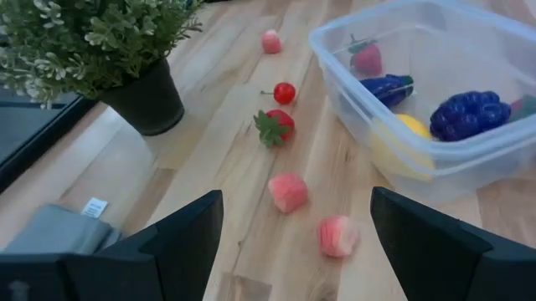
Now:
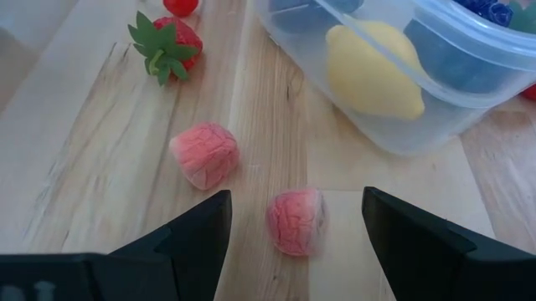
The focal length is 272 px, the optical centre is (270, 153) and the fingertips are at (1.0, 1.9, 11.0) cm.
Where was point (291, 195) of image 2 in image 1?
[331, 219]
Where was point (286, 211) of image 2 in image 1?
[326, 227]
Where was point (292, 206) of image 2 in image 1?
[330, 225]
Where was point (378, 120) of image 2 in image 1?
[401, 178]
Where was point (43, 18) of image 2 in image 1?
[210, 104]
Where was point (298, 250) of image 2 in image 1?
[332, 252]
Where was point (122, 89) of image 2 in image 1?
[246, 148]
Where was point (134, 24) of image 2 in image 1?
[256, 115]
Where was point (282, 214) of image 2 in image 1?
[324, 228]
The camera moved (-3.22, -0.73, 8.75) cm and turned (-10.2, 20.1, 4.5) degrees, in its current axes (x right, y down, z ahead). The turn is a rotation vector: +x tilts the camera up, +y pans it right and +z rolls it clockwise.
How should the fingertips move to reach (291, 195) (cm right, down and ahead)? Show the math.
In image 1: (331, 219)
Lens distortion: small
Corrected for the turn = (331, 219) rotated by (10.2, -20.1, -4.5) degrees = (237, 167)
Parallax in x = 237 - 291 = -54 px
Pixels from centre = 237 - 270 = -33 px
Depth = (focal length * move right - pixels from centre * move ahead) / parallax = (272 * (-3.22) - (-33) * 8.75) / (-54) = (-875.84 - (-288.75)) / (-54) = -587.09 / (-54) = 10.9 cm
Right of the camera = (x - centre x) * depth / focal length = (291 - 270) * 10.9 / 272 = 0.8 cm
Down from the camera = (y - centre y) * depth / focal length = (195 - 153) * 10.9 / 272 = 1.7 cm
Offset = (right, down, depth) - fingertips = (0.8, 1.7, 10.9) - (1.0, 1.9, 11.0) = (-0.2, -0.2, -0.1) cm
Between the fingers? yes
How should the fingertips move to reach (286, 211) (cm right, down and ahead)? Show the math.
In image 1: (326, 227)
Lens distortion: small
Corrected for the turn = (326, 227) rotated by (10.2, -20.1, -4.5) degrees = (233, 175)
Parallax in x = 233 - 286 = -53 px
Pixels from centre = 233 - 270 = -37 px
Depth = (focal length * move right - pixels from centre * move ahead) / parallax = (272 * (-3.22) - (-37) * 8.75) / (-53) = (-875.84 - (-323.75)) / (-53) = -552.09 / (-53) = 10.4 cm
Right of the camera = (x - centre x) * depth / focal length = (286 - 270) * 10.4 / 272 = 0.6 cm
Down from the camera = (y - centre y) * depth / focal length = (211 - 153) * 10.4 / 272 = 2.2 cm
Offset = (right, down, depth) - fingertips = (0.6, 2.2, 10.4) - (1.0, 1.9, 11.0) = (-0.4, 0.3, -0.6) cm
Between the fingers? yes
